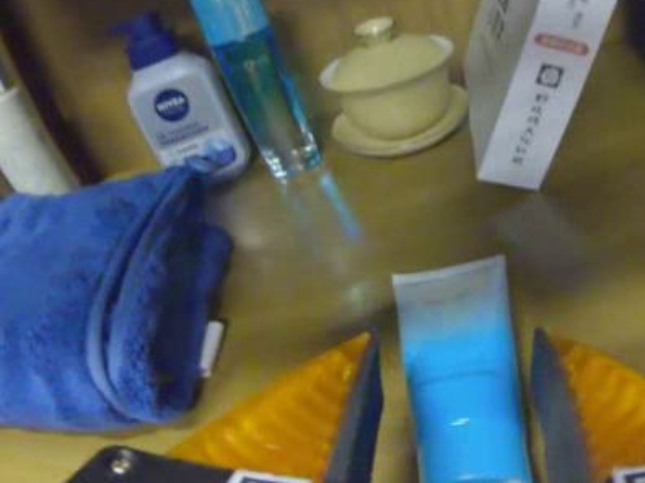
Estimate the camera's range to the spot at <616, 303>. Its depth is about 0.180 m.
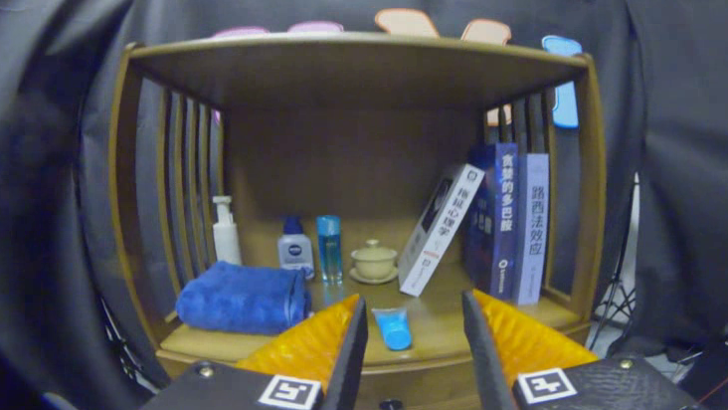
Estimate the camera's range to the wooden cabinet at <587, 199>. Its depth is about 0.339 m.
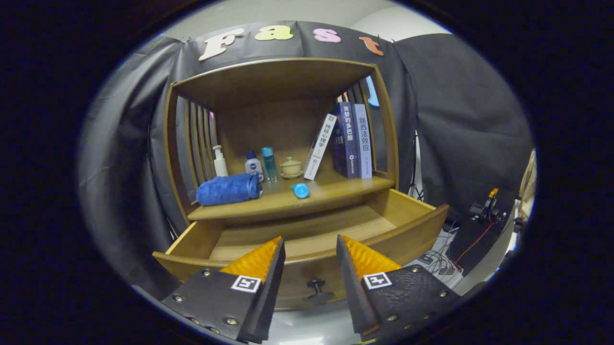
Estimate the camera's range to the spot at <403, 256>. Its depth is about 0.218 m.
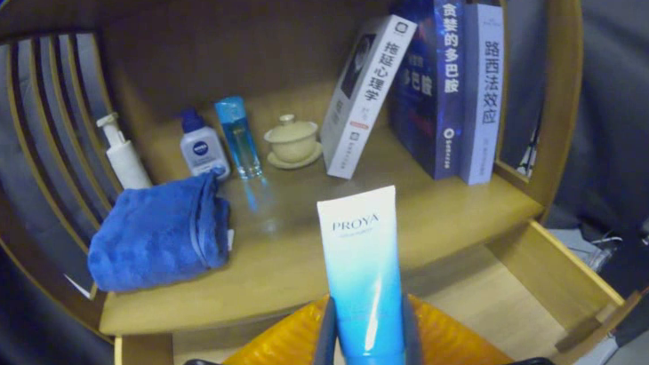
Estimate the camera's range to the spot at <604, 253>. Its depth is about 0.756 m.
